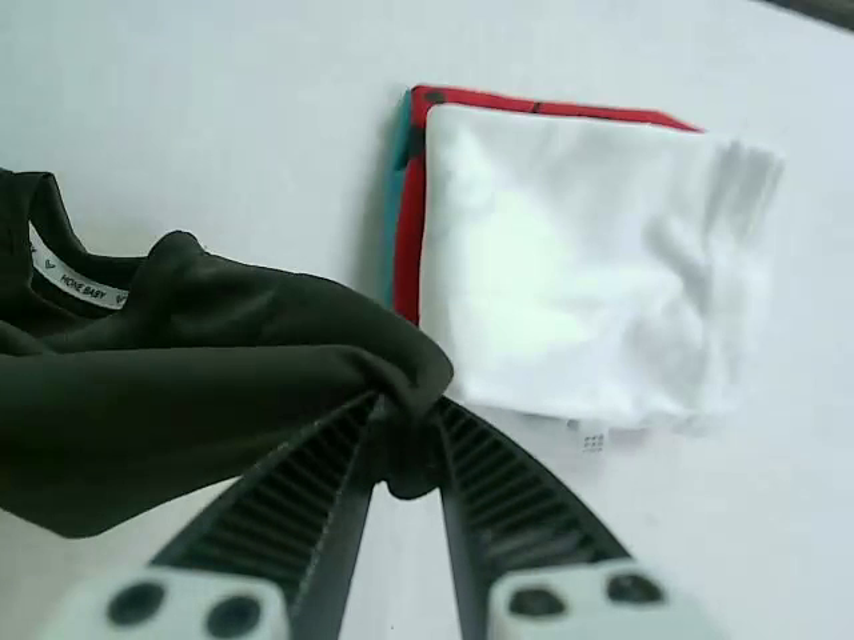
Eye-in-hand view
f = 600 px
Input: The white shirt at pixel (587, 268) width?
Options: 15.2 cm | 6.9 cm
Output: 15.2 cm
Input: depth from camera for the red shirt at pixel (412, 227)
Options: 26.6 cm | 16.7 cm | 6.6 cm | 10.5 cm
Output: 26.6 cm
